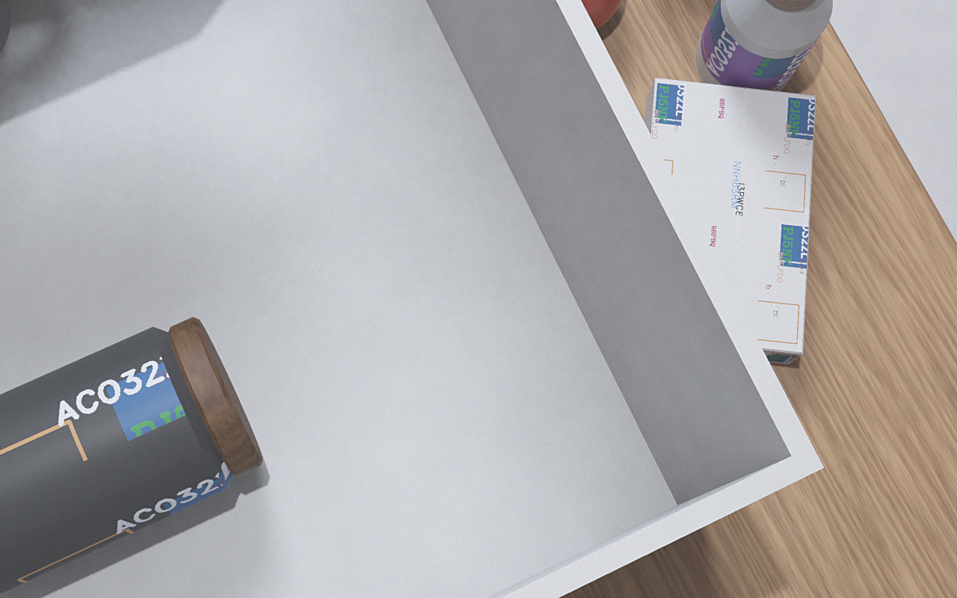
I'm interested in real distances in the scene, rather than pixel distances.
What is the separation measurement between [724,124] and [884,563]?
0.751ft

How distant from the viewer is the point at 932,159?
4.914 feet

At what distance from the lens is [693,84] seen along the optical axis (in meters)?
0.726

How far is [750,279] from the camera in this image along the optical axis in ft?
2.315

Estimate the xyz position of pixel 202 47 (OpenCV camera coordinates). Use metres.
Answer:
(-0.142, -0.129, 0.746)

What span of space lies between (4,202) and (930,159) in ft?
3.440

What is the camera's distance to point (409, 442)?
70.7cm

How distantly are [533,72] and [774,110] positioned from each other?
17.3 cm

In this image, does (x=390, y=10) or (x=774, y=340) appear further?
(x=390, y=10)

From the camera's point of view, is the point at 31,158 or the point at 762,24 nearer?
the point at 762,24

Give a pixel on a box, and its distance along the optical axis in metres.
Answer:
[745, 193], 0.715 metres

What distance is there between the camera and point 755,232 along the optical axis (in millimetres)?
711

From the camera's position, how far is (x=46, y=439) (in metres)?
0.619

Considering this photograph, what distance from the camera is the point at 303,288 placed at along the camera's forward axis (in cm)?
72.1

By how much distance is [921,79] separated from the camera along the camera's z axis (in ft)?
4.975

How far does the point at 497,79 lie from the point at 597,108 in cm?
14.8

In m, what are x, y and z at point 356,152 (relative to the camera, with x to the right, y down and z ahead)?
(-0.062, -0.074, 0.738)
